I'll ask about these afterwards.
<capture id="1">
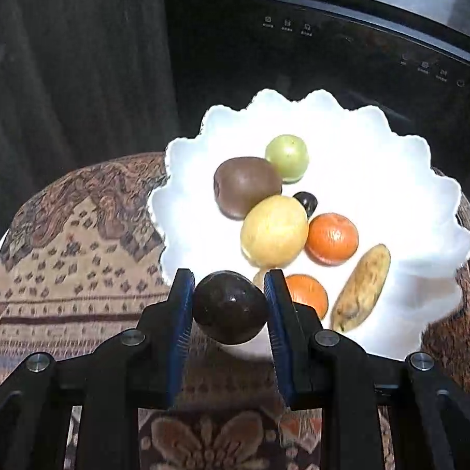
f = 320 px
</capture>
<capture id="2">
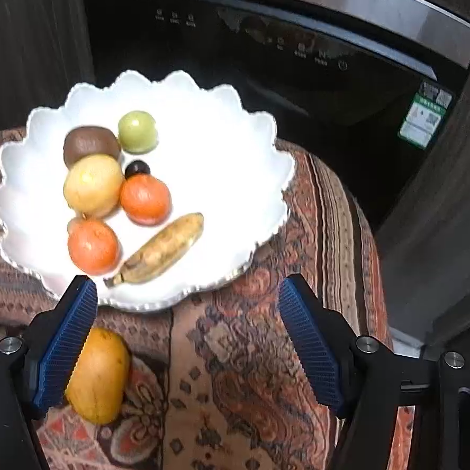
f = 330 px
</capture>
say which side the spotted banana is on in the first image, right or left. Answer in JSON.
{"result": "right"}
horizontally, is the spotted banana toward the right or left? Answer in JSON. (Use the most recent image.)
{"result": "left"}
